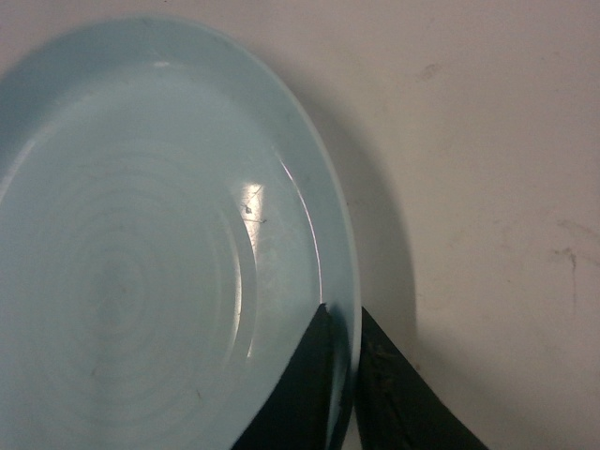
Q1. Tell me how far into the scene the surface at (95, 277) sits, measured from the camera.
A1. It's about 130 mm away.

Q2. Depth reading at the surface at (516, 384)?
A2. Depth: 92 mm.

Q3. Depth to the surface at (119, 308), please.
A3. 125 mm or so.

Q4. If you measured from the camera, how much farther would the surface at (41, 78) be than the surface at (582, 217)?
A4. by 48 mm

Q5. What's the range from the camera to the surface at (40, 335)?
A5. Approximately 136 mm.

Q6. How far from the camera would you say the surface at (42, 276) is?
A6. Close to 139 mm.

